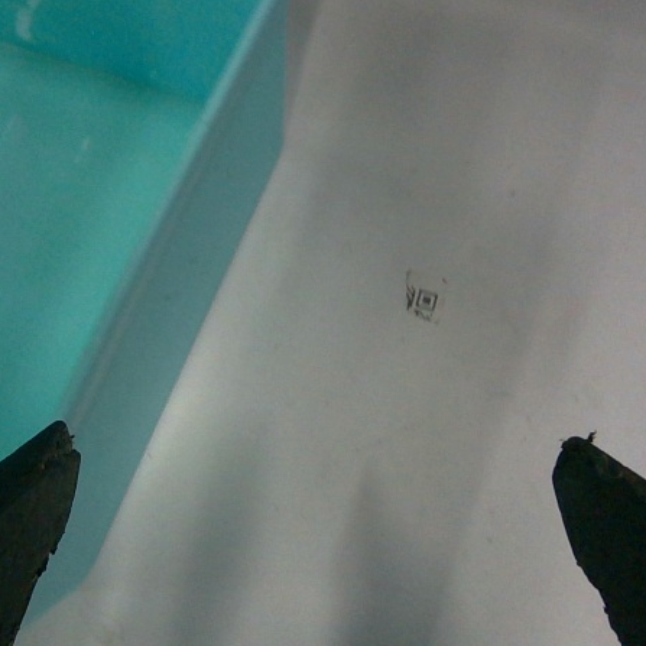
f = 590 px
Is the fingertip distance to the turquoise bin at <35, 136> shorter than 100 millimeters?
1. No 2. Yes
1
